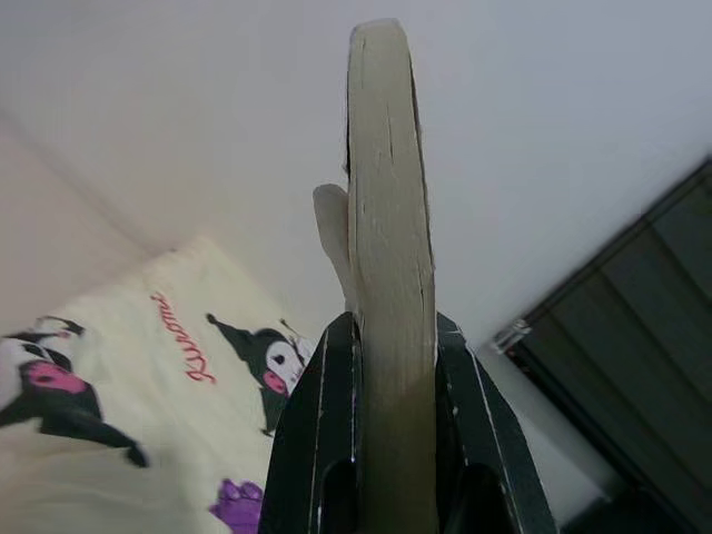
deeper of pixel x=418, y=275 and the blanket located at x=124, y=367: the blanket located at x=124, y=367
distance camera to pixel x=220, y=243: 82.2 centimeters
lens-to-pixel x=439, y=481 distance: 7.1 centimeters
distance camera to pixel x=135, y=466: 33.4 centimeters
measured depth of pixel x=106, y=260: 71.2 centimeters
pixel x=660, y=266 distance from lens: 85.2 centimeters
